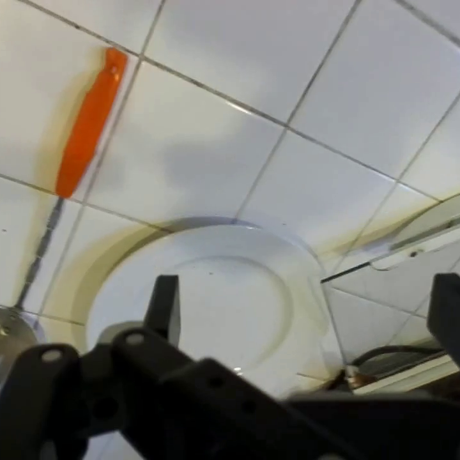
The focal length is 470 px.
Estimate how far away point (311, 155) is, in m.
0.353
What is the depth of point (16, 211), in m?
0.333
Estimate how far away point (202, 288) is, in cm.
38.6
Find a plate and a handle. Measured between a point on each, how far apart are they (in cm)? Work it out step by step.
Plate: pixel (253, 302), depth ~ 40.7 cm
Handle: pixel (94, 110), depth ~ 29.7 cm
Difference across the image ~ 17.6 cm
Depth difference = 40.7 - 29.7 = 11.0 cm
Distance = sqrt(difference across the image**2 + depth difference**2) = sqrt(17.6**2 + 11.0**2) = 20.8 cm
